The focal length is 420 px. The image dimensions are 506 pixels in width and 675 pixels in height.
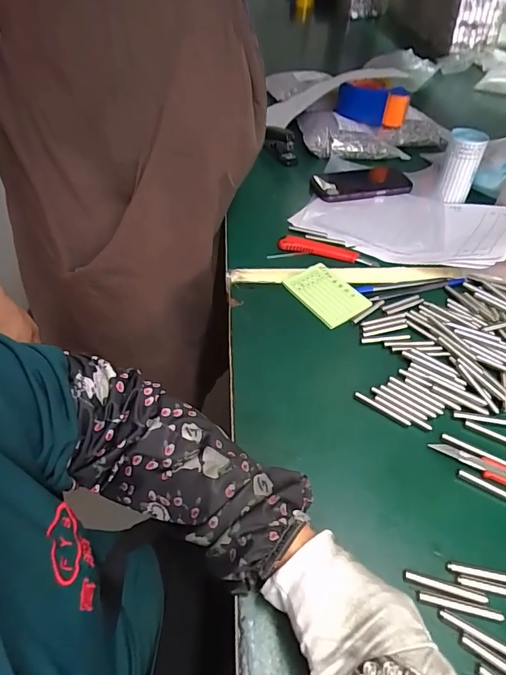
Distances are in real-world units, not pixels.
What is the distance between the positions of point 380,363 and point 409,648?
0.27 metres

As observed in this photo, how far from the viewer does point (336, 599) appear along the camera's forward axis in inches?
9.93

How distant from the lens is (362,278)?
1.869 feet

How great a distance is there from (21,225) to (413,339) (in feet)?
1.66

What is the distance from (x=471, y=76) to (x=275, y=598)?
1.58m

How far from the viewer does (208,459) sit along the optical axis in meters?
0.30

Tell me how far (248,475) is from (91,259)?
329 millimetres

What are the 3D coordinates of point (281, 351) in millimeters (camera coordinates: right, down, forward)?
(32, 16, 467)

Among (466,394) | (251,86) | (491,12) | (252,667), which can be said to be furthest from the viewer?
(491,12)

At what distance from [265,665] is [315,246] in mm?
471

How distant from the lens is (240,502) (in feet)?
0.96

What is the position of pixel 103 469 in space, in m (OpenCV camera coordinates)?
(-0.112, 0.098, 0.312)

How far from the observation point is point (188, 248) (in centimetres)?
51.1

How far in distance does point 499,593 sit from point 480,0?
6.011ft

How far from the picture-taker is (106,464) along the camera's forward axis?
12.26 inches

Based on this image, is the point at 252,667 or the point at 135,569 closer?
the point at 252,667

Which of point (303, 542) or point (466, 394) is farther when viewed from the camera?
point (466, 394)

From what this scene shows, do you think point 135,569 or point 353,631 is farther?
point 135,569

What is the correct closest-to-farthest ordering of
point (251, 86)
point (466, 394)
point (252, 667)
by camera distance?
1. point (252, 667)
2. point (466, 394)
3. point (251, 86)

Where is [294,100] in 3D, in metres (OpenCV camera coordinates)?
(0.102, -0.580, 1.022)

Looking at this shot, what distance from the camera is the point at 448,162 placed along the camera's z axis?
2.224ft

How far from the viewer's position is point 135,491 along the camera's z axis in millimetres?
321

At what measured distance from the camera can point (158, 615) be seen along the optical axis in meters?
0.41
